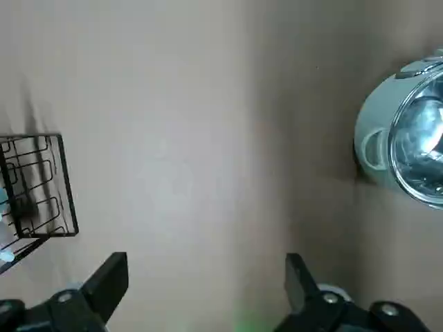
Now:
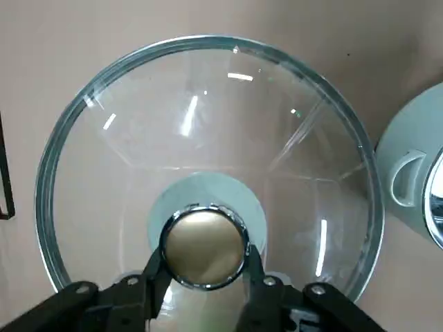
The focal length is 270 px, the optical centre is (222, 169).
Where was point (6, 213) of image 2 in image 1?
[73, 231]
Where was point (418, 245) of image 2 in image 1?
[410, 207]
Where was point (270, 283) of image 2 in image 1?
on the gripper
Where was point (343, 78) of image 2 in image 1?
[317, 83]
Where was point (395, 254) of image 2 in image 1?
[392, 218]
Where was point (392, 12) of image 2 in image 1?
[342, 30]
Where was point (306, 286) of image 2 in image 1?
on the gripper
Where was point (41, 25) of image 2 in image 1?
[91, 84]
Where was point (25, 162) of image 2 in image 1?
[84, 188]
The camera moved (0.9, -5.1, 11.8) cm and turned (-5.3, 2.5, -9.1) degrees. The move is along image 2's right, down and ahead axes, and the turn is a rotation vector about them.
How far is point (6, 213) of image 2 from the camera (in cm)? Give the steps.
In image 1: (73, 231)
Lens distortion: small
With the camera's turn undone = (73, 231) rotated by (5.3, -2.5, 9.1) degrees = (53, 181)
Shift in x = 53 - 6 = 47 px
Pixels from centre = 53 - 222 = -169 px
Depth = (focal length * move right - pixels from centre * move ahead) / shift = (270 * 0.9 - (-169) * 11.8) / 47 = (243 - (-1994.2)) / 47 = 2237.2 / 47 = 47.6 cm
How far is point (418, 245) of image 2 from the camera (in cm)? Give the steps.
In image 1: (410, 207)
Lens distortion: small
With the camera's turn undone = (410, 207) rotated by (5.3, -2.5, 9.1) degrees = (385, 208)
Shift in y = 208 - 245 = -37 px
Pixels from centre = 208 - 169 = 39 px
Depth = (focal length * move down - pixels from centre * move ahead) / shift = (270 * (-5.1) - 39 * 11.8) / (-37) = (-1377 - 460.2) / (-37) = -1837.2 / (-37) = 49.7 cm
